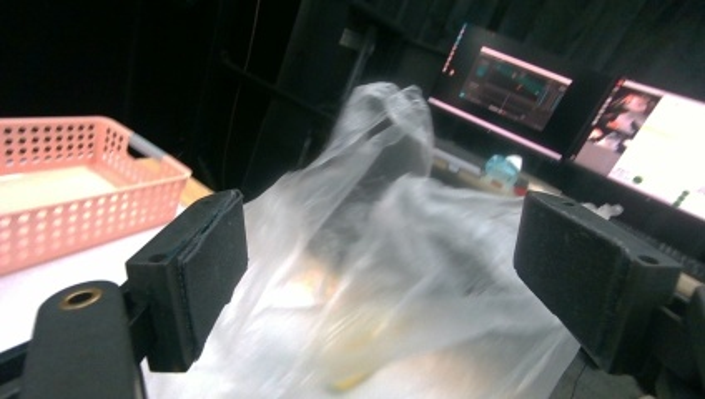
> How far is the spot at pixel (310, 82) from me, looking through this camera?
It's about 5.5 feet away.
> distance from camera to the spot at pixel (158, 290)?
0.2 feet, roughly.
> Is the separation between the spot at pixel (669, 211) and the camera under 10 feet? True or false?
True
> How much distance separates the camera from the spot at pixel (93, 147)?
Approximately 1.9 feet.
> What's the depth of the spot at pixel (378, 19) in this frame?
I'd estimate 5.7 feet.
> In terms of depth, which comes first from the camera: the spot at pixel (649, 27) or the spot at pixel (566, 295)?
The spot at pixel (566, 295), by the look of it.
